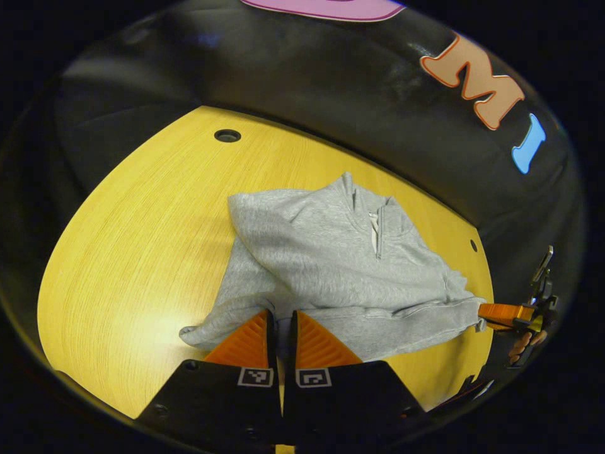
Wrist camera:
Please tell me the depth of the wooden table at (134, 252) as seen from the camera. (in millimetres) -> Maybe 173 millimetres.
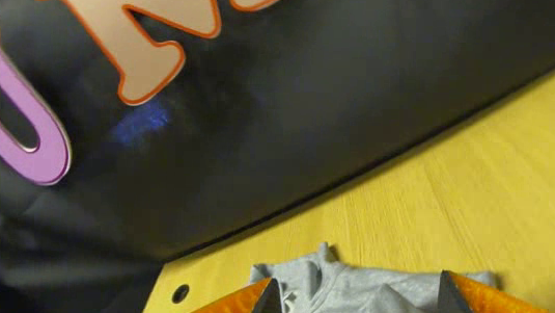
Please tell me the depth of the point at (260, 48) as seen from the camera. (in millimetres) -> Maybe 393 millimetres.
